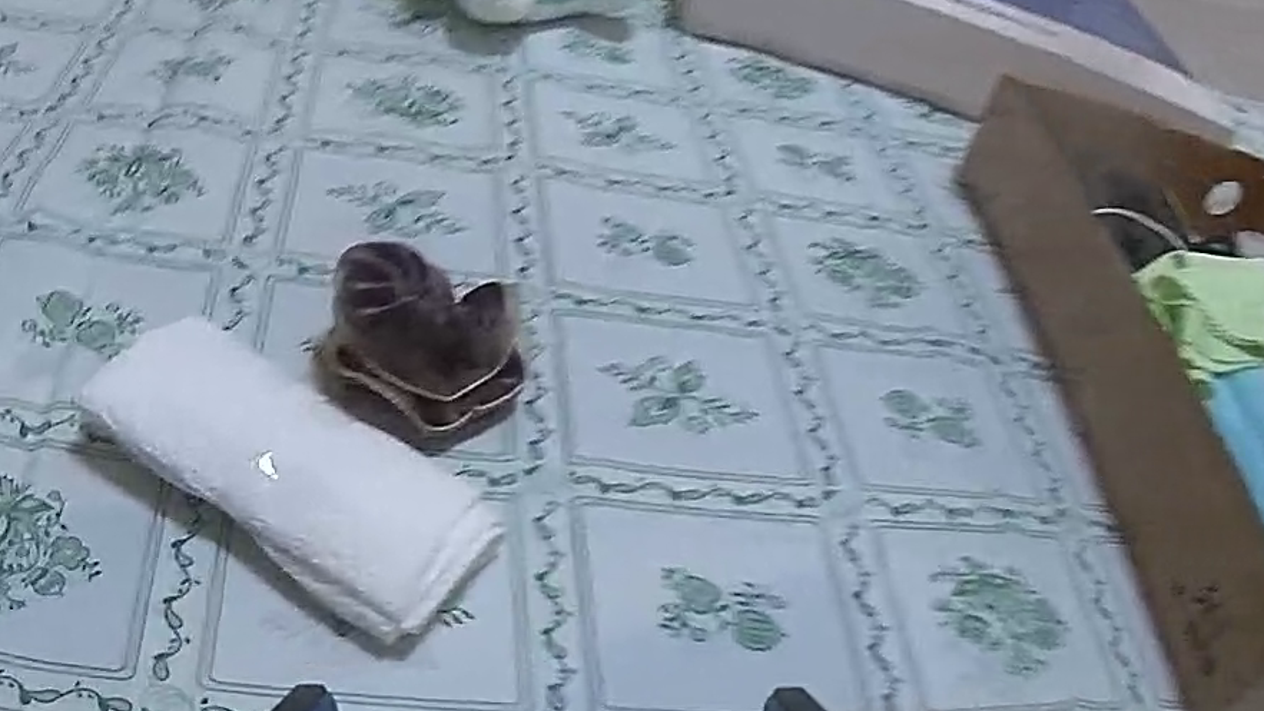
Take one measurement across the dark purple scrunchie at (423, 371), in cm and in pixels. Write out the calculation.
True size ~ 6.3 cm
Edges: (331, 312), (522, 390)
Size in pixels = sqrt((522 - 331)**2 + (390 - 312)**2) = 206 px
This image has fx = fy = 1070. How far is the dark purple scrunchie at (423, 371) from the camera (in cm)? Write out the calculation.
Distance = focal length * true size / size in pixels = 1070 * 6.3 / 206 = 32.7 cm
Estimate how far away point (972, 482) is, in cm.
36.3
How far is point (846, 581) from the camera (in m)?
0.32
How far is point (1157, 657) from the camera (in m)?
0.33
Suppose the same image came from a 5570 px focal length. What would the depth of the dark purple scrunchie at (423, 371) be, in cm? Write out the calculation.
Distance = focal length * true size / size in pixels = 5570 * 6.3 / 206 = 170.3 cm
